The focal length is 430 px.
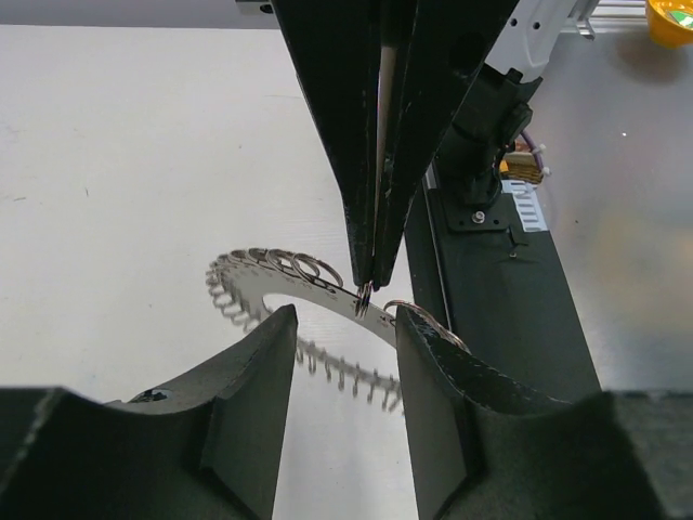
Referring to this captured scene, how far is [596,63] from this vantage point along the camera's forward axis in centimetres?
62.4

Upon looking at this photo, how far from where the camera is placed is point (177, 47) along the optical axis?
1.898ft

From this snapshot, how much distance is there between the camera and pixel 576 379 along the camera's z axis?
0.404 m

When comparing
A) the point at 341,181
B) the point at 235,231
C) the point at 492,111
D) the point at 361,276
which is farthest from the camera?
the point at 235,231

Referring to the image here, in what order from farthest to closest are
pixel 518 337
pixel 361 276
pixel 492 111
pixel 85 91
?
pixel 85 91, pixel 518 337, pixel 492 111, pixel 361 276

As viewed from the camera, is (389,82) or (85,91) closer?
(389,82)

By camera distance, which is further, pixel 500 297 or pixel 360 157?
pixel 500 297

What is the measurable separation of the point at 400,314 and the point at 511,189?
421mm

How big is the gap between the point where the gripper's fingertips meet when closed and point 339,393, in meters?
0.257

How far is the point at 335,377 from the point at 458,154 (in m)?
0.271

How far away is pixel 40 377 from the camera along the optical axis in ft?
1.224

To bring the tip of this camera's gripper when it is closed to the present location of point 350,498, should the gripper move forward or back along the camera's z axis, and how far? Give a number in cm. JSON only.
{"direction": "forward", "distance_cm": 19.9}

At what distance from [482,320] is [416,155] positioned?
347mm

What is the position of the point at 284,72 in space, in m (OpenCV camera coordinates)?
(-0.087, -0.262, 0.570)

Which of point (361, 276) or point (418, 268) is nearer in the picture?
point (361, 276)

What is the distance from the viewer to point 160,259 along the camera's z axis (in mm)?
434

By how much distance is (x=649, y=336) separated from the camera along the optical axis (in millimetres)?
432

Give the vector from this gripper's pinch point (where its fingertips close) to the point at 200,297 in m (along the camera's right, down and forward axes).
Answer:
(-0.144, 0.013, 0.269)

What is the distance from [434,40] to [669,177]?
595 mm

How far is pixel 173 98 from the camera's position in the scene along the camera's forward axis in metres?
0.536

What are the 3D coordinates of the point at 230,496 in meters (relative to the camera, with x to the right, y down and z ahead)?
(-0.020, 0.039, 0.072)

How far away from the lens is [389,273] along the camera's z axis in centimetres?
14.6

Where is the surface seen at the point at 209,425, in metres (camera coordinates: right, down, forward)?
(-0.020, 0.023, 0.060)

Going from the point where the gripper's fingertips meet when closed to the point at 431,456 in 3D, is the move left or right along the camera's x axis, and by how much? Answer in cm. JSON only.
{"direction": "right", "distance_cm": 1.9}

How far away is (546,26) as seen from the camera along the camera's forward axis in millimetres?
339

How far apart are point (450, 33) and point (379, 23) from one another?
0.59 inches

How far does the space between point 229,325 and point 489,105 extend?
0.320m
